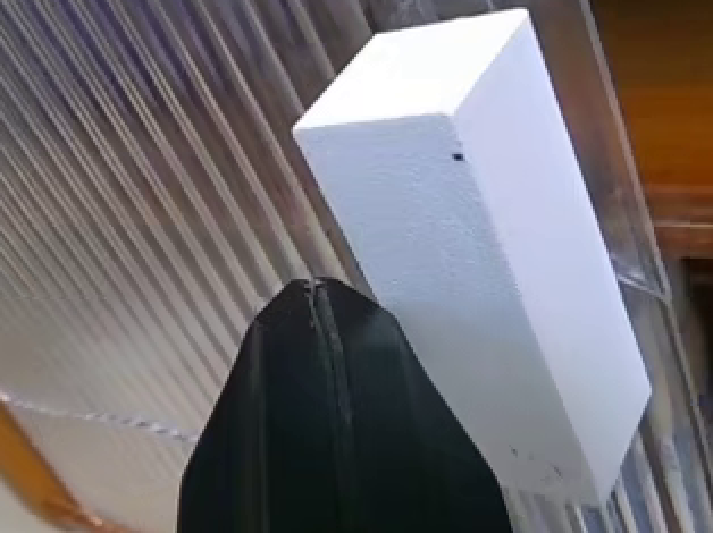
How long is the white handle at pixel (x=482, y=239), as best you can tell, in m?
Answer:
Around 0.056 meters
